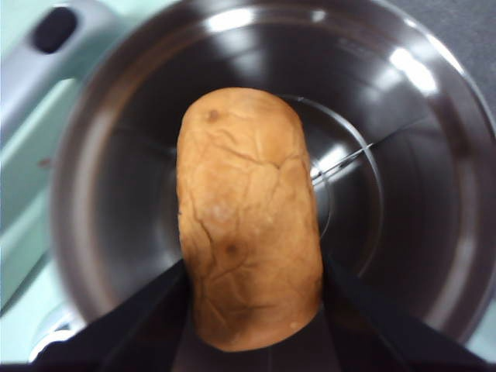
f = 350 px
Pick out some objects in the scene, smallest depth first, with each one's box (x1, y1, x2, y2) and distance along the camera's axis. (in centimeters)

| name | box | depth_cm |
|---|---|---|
| gray plastic handle | [0, 0, 124, 144] | 14.0 |
| stainless steel bowl | [52, 0, 496, 371] | 15.4 |

